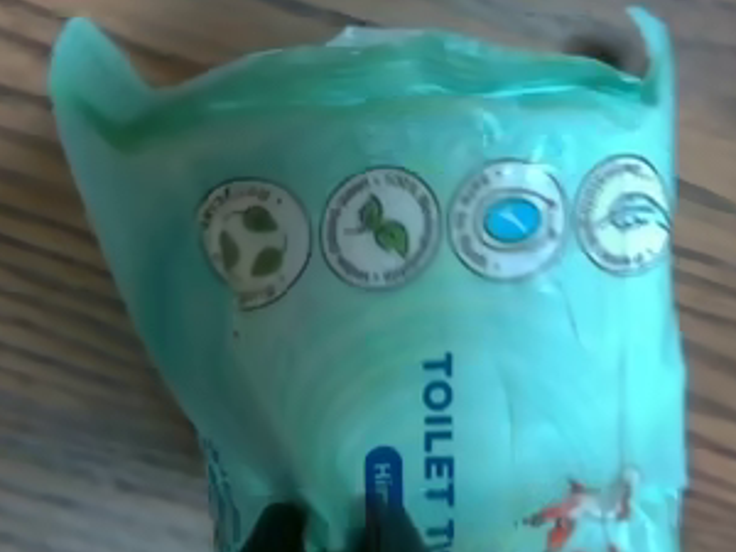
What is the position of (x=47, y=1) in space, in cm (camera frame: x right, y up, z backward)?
(-4.5, 3.9, -11.0)

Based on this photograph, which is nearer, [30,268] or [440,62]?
[440,62]

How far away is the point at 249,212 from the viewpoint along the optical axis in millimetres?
85

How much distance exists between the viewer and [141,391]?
0.118 meters

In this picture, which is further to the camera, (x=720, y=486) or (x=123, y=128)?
(x=720, y=486)

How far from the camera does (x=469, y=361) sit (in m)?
0.088

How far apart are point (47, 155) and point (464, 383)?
68 millimetres

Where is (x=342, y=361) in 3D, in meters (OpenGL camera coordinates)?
(-0.003, -0.009, -0.085)

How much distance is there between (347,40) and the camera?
112 millimetres

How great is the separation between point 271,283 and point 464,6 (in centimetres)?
5.6

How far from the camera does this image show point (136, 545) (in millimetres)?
120

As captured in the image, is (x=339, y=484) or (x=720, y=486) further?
(x=720, y=486)

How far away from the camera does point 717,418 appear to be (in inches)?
4.92

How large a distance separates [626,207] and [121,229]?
59 mm

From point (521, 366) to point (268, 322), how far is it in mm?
29

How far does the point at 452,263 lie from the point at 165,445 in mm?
57

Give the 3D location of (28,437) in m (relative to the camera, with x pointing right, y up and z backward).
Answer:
(-0.050, -0.024, -0.117)

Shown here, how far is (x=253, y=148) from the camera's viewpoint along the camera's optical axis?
85 mm

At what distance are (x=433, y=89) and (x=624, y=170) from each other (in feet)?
0.081

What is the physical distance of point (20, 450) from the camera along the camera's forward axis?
11.7 cm

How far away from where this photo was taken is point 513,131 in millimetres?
90
